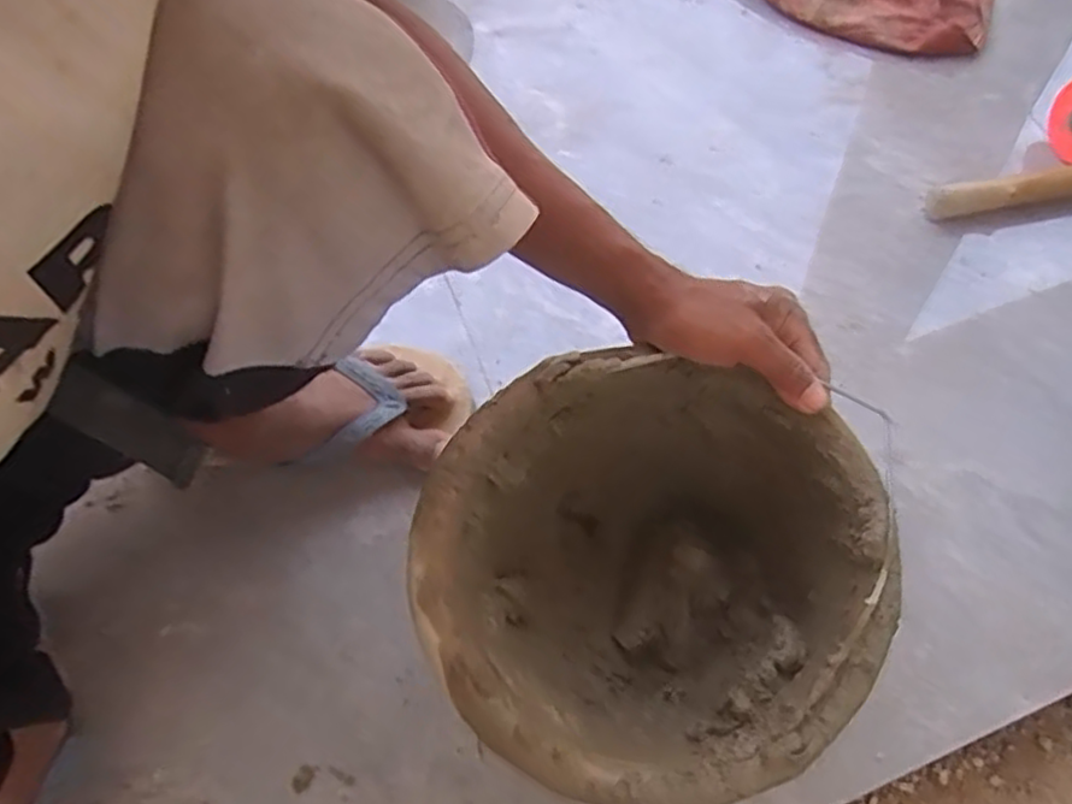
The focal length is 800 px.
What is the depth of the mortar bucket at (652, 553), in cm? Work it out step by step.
Opposite edges: (406, 581), (902, 581)
Physical size ≈ 30.2 cm
Size in the image = 902 - 406 = 496 px
Depth = focal length · physical size / size in the image = 800 · 30.2 / 496 = 48.7 cm
